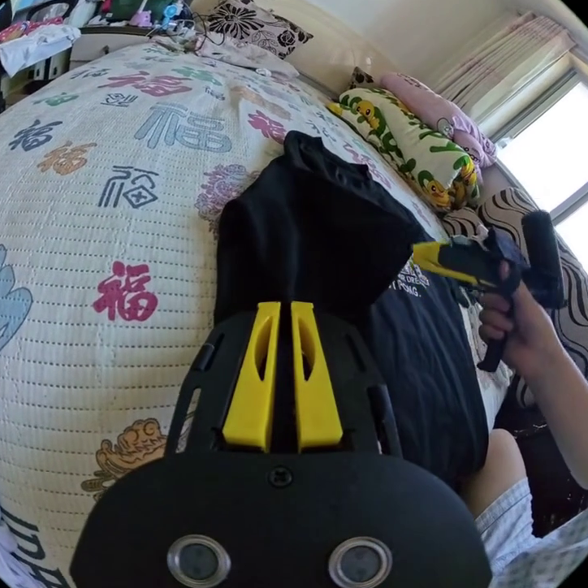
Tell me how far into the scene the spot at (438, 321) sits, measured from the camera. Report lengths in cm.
Approximately 39.4 centimeters.
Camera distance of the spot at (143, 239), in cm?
Approximately 17.4 centimeters.
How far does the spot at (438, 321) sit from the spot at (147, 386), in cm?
Approximately 46.5 centimeters.
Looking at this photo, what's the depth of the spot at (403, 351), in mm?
Approximately 281 millimeters.
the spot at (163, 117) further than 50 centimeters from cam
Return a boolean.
False
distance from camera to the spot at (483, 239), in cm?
Approximately 75.2 centimeters.
